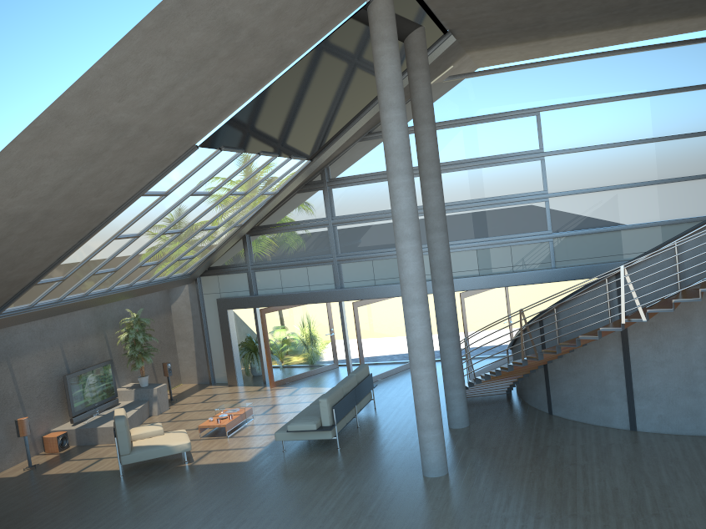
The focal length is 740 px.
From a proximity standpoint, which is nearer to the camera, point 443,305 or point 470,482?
point 470,482

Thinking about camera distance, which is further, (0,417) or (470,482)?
(0,417)

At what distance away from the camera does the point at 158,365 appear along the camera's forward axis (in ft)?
62.8

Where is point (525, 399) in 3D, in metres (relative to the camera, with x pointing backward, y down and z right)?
(-14.01, 2.57, 3.29)

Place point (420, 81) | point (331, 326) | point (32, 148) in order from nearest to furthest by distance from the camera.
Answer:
1. point (32, 148)
2. point (420, 81)
3. point (331, 326)

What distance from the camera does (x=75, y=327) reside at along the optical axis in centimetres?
1627

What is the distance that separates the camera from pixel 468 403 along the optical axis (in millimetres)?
14460

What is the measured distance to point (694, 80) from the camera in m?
15.5

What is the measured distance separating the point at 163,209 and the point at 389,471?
5894mm

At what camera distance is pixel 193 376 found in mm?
19962

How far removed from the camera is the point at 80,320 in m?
16.4

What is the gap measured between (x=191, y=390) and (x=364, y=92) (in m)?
9.37

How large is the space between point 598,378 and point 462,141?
658cm

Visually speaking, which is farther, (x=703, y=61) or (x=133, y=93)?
(x=703, y=61)

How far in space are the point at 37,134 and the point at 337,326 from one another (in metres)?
19.9

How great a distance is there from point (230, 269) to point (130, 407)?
431 centimetres

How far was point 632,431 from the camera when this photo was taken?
11.5 m

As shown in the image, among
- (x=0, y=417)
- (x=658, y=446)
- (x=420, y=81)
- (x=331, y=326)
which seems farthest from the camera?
(x=331, y=326)

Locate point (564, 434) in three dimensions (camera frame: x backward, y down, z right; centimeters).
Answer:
(-1185, 275, 342)

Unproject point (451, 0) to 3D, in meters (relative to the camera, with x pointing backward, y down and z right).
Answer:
(-11.84, -4.21, 1.57)

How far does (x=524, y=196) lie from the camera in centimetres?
1611

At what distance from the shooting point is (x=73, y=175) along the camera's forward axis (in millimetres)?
9664

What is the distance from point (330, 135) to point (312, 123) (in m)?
1.54
